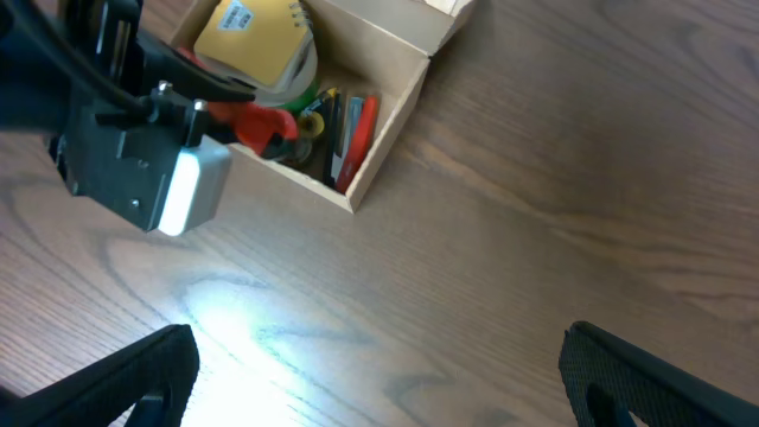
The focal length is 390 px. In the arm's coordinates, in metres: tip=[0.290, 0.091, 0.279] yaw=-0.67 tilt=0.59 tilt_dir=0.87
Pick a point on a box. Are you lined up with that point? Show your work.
Box: pixel (381, 36)
Spot straight below the gripper: (370, 292)
Error right in the picture ~ 0.006 m
Error up in the picture ~ 0.214 m
Picture right, in the arm's axes = (cos(yaw), sin(yaw)) = (cos(-0.67), sin(-0.67)) = (0.784, -0.621)
Picture up, in the arm's axes = (-sin(yaw), cos(yaw)) = (0.621, 0.784)
Move = error right * picture right + error up * picture up = 0.006 * (0.784, -0.621) + 0.214 * (0.621, 0.784) = (0.138, 0.164) m
Target = tip + move = (0.290, 0.091) + (0.138, 0.164) = (0.428, 0.255) m
Length of the move = sqrt(0.138**2 + 0.164**2) = 0.214 m
Lined up (within 0.02 m)? 0.214 >= 0.02, so no
